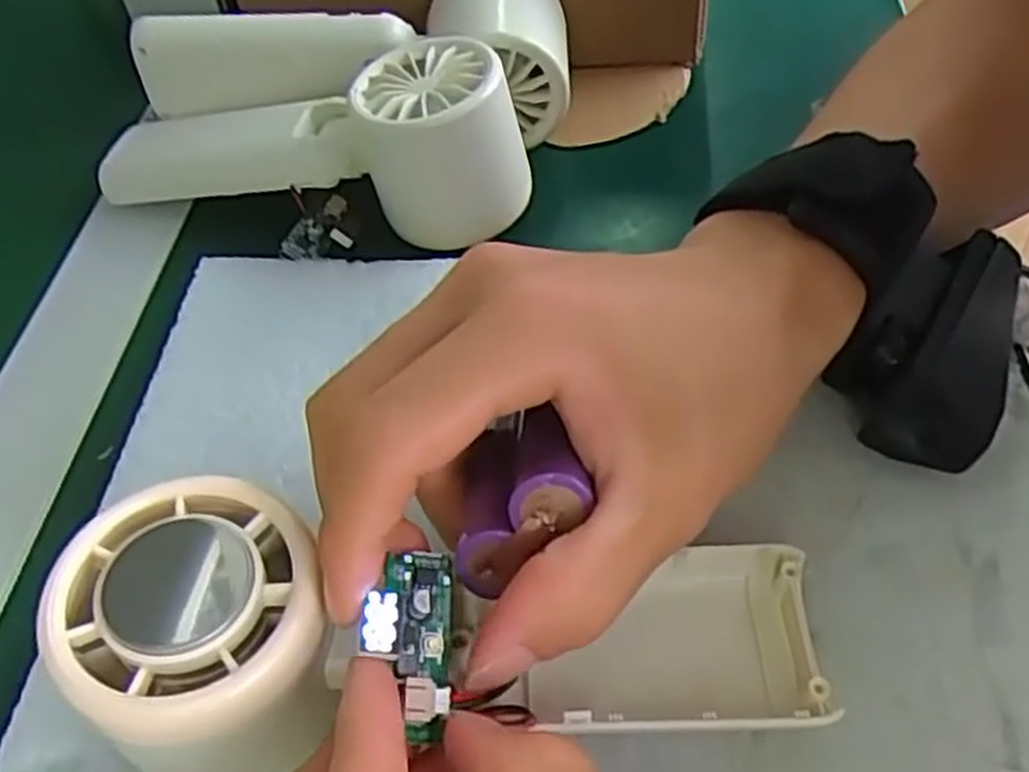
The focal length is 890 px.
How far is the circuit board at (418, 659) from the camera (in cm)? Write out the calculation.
Endpoints: (415, 551), (411, 748)
Physical size ≈ 4.0 cm
Size in the image = √((415 - 411)² + (748 - 551)²) = 197 px
Depth = focal length · physical size / size in the image = 890 · 4.0 / 197 = 18.1 cm
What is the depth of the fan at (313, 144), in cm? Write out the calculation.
Endpoints: (114, 204), (508, 87)
Physical size ≈ 15.5 cm
Size in the image = √((508 - 114)² + (204 - 87)²) = 411 px
Depth = focal length · physical size / size in the image = 890 · 15.5 / 411 = 33.6 cm
